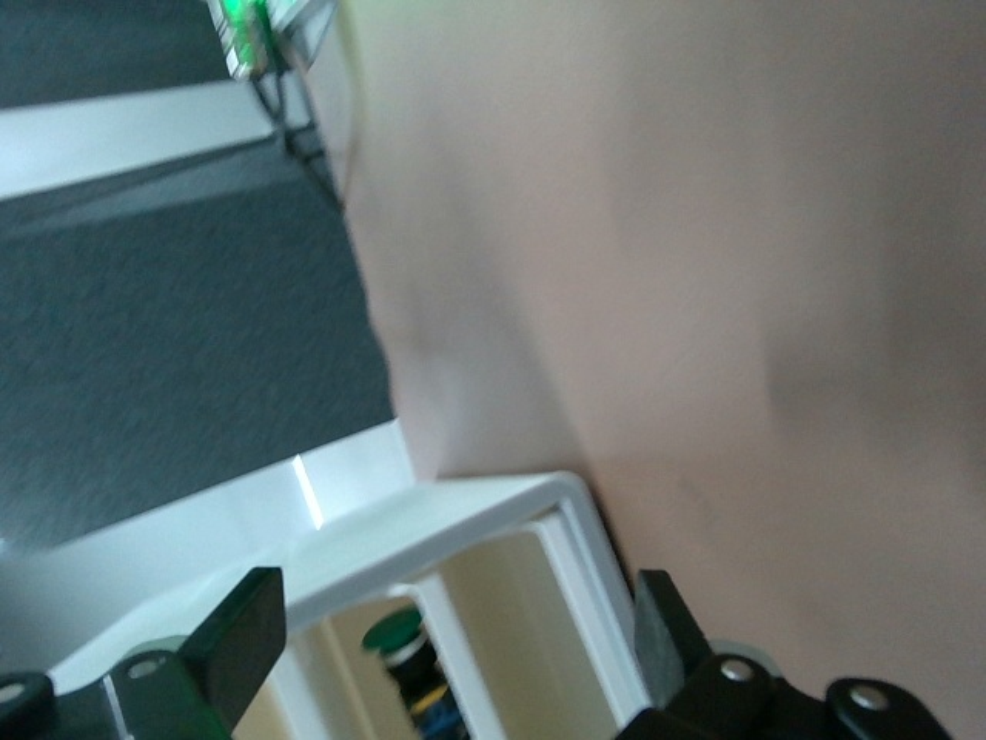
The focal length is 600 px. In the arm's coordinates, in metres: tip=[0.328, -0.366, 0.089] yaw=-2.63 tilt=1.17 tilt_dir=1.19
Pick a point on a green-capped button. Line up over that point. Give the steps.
Green-capped button: pixel (398, 632)
Going straight down, the gripper lands at: (725, 466)
Offset right in the image ≈ -0.087 m
Offset up in the image ≈ -0.162 m
Image right, in the arm's axes = (cos(yaw), sin(yaw)) = (cos(-2.63), sin(-2.63)) = (-0.872, -0.490)
Image up, in the arm's axes = (-sin(yaw), cos(yaw)) = (0.490, -0.872)
Move = offset right × image right + offset up × image up = -0.087 × (-0.872, -0.490) + (-0.162) × (0.490, -0.872) = (-0.004, 0.184) m
New position = tip + move = (0.328, -0.366) + (-0.004, 0.184) = (0.324, -0.182) m
Distance to move = √((-0.004)² + 0.184²) = 0.184 m
Already lined up (within 0.02 m)? 0.184 ≥ 0.02, so no
